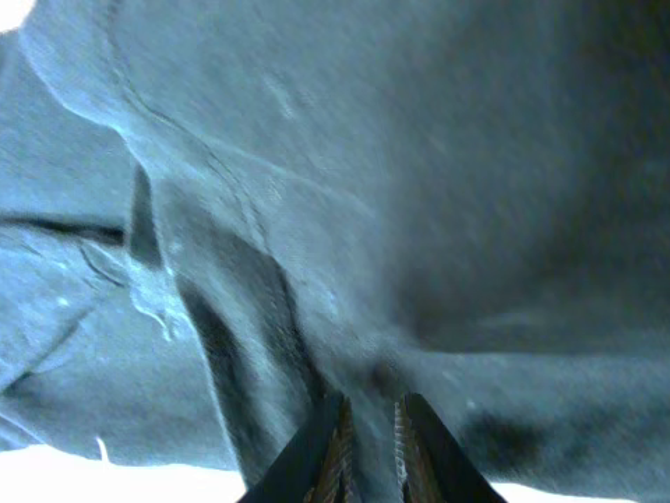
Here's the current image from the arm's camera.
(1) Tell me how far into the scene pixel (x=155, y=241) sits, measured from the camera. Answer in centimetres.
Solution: It's roughly 14.6cm from the lens.
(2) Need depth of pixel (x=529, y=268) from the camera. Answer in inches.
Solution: Pixel (x=529, y=268) sits about 4.2in away.
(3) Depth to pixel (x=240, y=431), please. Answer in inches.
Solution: Around 6.1in.
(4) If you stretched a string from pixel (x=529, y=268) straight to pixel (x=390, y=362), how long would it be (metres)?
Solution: It comes to 0.048m.
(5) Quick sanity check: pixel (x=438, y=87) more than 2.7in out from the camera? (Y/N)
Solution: Y.
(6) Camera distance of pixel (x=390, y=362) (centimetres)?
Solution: Pixel (x=390, y=362) sits about 13.1cm away.
